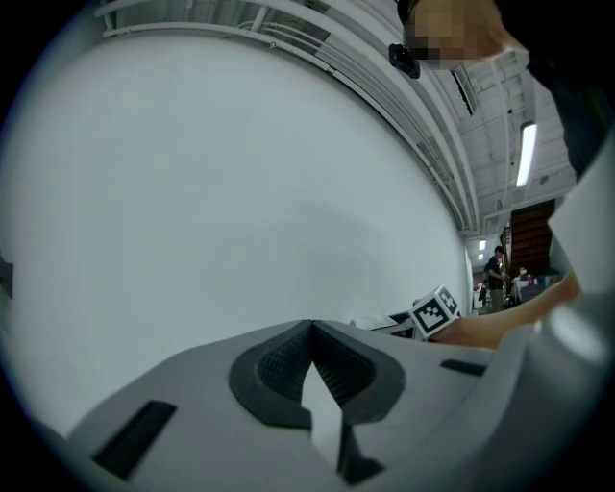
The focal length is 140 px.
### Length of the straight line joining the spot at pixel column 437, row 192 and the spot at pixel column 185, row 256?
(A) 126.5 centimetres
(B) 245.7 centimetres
(B)

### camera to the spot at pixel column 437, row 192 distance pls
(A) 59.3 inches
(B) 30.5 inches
(A)

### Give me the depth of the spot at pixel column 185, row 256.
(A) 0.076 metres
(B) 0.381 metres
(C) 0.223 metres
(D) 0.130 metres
(C)

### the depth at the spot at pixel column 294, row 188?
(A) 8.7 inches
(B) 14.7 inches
(B)

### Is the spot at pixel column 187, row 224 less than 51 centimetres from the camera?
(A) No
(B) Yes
(B)

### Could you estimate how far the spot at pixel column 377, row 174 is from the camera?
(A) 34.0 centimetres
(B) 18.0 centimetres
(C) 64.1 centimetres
(C)

